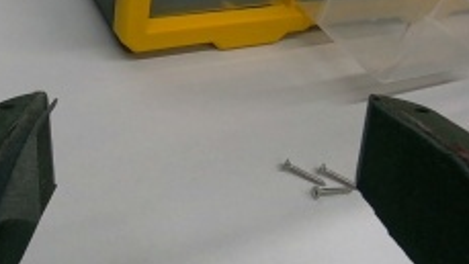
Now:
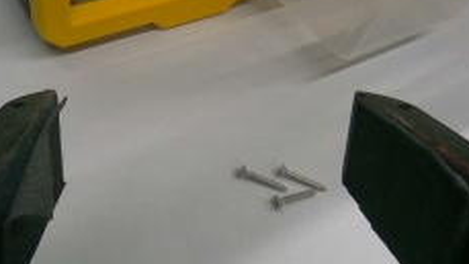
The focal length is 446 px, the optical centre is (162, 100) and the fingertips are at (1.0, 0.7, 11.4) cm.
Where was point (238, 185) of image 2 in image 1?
[281, 176]
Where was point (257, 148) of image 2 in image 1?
[299, 149]
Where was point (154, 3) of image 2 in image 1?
[216, 24]
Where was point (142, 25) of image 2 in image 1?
[203, 43]
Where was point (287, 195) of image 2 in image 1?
[326, 187]
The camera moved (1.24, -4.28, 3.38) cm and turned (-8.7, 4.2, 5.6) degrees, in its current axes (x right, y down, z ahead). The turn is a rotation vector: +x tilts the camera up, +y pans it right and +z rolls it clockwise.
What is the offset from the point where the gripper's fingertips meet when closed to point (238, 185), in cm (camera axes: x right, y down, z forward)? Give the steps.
Match in image 1: (281, 176)
Lens distortion: small
Without the rotation = (281, 176) rotated by (8.7, -4.2, -5.6) degrees = (249, 97)
Disparity in y = 97 − 185 = -88 px
Pixels from centre = 97 − 100 = -3 px
Depth = (focal length × move down − pixels from centre × move ahead) ÷ disparity = (446 × (-4.28) − (-3) × 3.38) ÷ (-88) = (-1908.88 − (-10.14)) ÷ (-88) = -1898.74 ÷ (-88) = 21.6 cm
Right of the camera = (x − centre x) × depth ÷ focal length = (238 − 162) × 21.6 ÷ 446 = 3.7 cm
Down from the camera = (y − centre y) × depth ÷ focal length = (185 − 100) × 21.6 ÷ 446 = 4.1 cm
From the fingertips = (right, down, depth) − fingertips = (3.7, 4.1, 21.6) − (1.0, 0.7, 11.4) = (2.7, 3.4, 10.2) cm
Would the fingertips close on that exact spot? no
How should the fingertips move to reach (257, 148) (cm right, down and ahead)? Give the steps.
Match in image 1: (299, 149)
Lens distortion: small
Without the rotation = (299, 149) rotated by (8.7, -4.2, -5.6) degrees = (264, 69)
Disparity in y = 69 − 148 = -79 px
Pixels from centre = 69 − 100 = -31 px
Depth = (focal length × move down − pixels from centre × move ahead) ÷ disparity = (446 × (-4.28) − (-31) × 3.38) ÷ (-79) = (-1908.88 − (-104.78)) ÷ (-79) = -1804.1 ÷ (-79) = 22.8 cm
Right of the camera = (x − centre x) × depth ÷ focal length = (257 − 162) × 22.8 ÷ 446 = 4.9 cm
Down from the camera = (y − centre y) × depth ÷ focal length = (148 − 100) × 22.8 ÷ 446 = 2.5 cm
From the fingertips = (right, down, depth) − fingertips = (4.9, 2.5, 22.8) − (1.0, 0.7, 11.4) = (3.9, 1.8, 11.4) cm
Would the fingertips close on that exact spot? no
